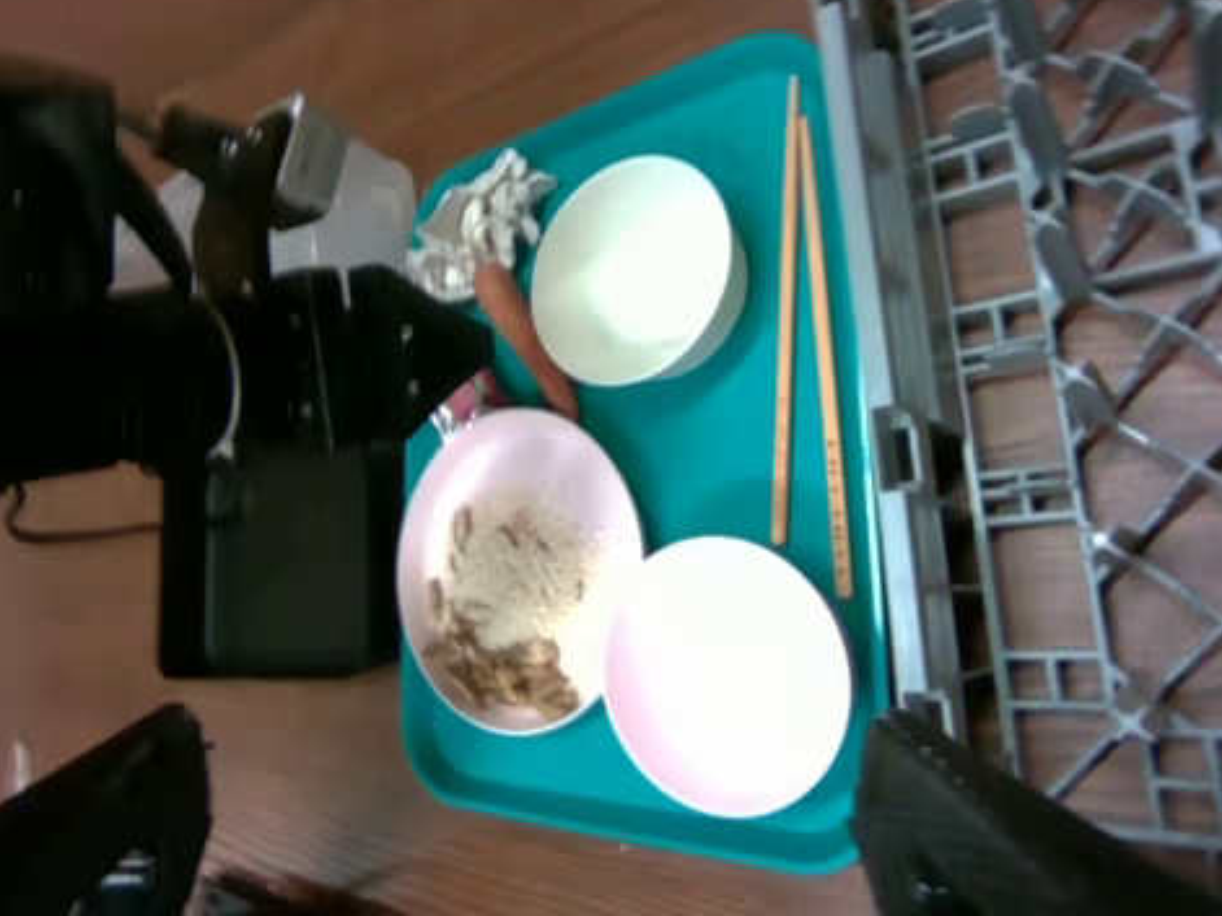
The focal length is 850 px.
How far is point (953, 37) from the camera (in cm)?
36.9
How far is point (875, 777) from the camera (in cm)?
9.1
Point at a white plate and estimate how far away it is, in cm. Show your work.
Position in the image: (730, 678)
Edge pixels: (722, 816), (737, 541)
Span in the image = √((737 − 722)² + (816 − 541)²) = 275 px
True span ≈ 11.8 cm
Distance = focal length × true span / span in the image = 850 × 11.8 / 275 = 36.5 cm
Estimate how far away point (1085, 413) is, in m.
0.31
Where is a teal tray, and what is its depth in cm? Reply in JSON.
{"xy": [683, 432], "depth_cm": 45.0}
